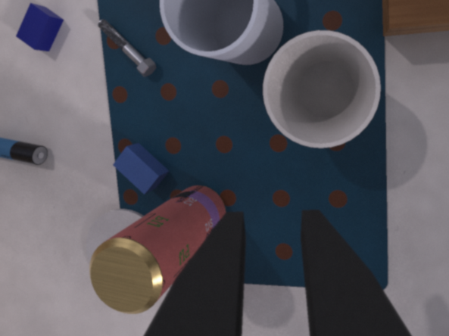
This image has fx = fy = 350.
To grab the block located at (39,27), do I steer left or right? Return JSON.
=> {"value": "left"}
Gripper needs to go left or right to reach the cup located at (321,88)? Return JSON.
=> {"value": "right"}
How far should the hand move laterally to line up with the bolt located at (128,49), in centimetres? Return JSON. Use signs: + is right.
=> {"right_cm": -13.4}
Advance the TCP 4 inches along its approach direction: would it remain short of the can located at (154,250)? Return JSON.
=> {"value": false}
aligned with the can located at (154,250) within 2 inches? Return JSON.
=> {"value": false}
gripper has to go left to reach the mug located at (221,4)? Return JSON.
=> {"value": true}
